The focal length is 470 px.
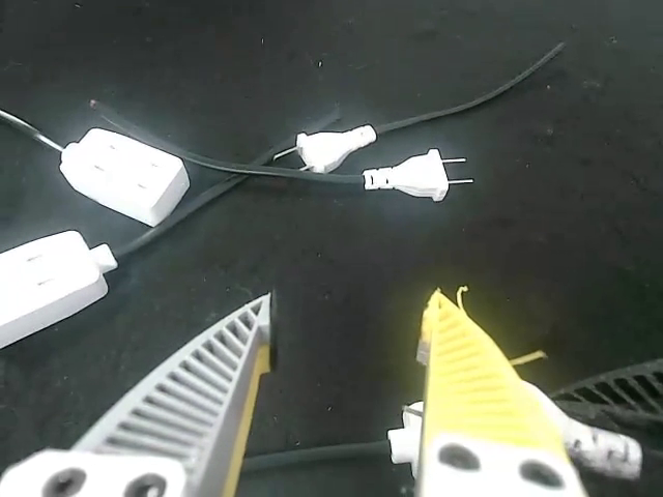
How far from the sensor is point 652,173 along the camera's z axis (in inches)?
9.53

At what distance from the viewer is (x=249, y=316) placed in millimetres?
113

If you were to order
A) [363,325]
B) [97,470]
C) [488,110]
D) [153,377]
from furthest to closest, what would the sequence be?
[488,110] > [363,325] > [153,377] > [97,470]

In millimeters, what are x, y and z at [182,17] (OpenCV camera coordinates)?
(-80, -132, 278)

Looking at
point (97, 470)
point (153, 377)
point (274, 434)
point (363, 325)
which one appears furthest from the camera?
point (363, 325)

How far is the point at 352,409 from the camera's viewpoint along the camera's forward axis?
0.595 feet

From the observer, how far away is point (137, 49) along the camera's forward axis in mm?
263

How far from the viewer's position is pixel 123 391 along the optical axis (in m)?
0.180

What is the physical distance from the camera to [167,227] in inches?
8.23

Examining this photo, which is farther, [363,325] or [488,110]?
[488,110]

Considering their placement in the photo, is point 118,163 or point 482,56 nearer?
point 118,163

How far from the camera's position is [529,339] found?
7.80 inches

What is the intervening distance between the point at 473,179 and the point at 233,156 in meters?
0.120

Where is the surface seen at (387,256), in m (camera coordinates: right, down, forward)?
(0.031, 0.007, 0.213)

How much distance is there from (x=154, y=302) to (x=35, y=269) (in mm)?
45

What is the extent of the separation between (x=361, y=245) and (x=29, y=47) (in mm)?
213

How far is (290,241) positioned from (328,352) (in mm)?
53

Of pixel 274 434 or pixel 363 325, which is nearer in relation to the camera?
pixel 274 434

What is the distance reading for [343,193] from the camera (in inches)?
8.94

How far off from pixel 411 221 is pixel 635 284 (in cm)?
10.3

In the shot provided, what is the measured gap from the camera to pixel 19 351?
183 millimetres

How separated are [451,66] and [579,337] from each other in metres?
0.161

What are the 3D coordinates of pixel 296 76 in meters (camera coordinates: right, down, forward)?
(-0.013, -0.091, 0.260)
